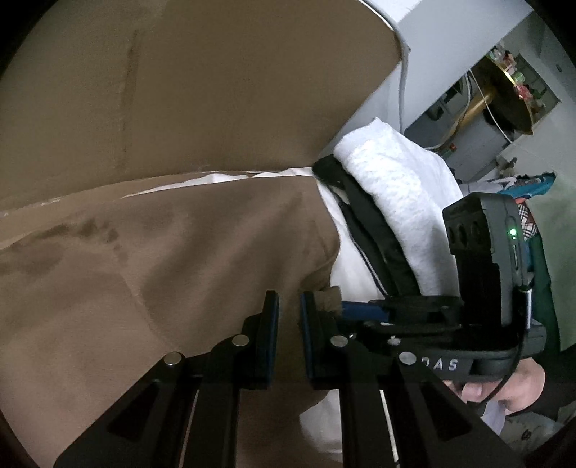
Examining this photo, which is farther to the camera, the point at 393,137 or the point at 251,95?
the point at 393,137

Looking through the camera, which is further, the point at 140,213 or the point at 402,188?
the point at 402,188

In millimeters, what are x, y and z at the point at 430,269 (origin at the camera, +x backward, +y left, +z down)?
(-175, -131, 26)

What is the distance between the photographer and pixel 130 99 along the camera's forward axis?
3.41 inches

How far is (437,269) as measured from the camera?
0.563ft

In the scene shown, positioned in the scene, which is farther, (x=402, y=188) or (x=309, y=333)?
(x=402, y=188)

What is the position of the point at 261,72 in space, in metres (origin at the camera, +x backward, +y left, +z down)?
(-0.110, 0.018, -0.107)

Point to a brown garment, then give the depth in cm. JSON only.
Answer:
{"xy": [173, 259], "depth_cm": 13.2}

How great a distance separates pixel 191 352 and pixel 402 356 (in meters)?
0.111

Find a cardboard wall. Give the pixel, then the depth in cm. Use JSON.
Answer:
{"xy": [202, 90], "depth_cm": 10.4}

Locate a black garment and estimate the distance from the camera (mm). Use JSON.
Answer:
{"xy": [374, 230], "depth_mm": 207}

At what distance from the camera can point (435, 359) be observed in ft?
0.311

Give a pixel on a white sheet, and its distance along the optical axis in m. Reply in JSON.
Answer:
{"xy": [346, 259], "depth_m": 0.208}

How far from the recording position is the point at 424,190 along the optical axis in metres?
0.191

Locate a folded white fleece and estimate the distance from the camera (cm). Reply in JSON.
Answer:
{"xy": [400, 187], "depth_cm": 18.2}

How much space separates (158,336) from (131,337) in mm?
22

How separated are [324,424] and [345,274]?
13.5 centimetres

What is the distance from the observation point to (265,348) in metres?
0.079

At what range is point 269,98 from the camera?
5.30 inches

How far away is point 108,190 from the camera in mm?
132

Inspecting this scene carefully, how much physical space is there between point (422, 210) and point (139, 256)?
0.761 ft

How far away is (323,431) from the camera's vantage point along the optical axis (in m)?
0.125
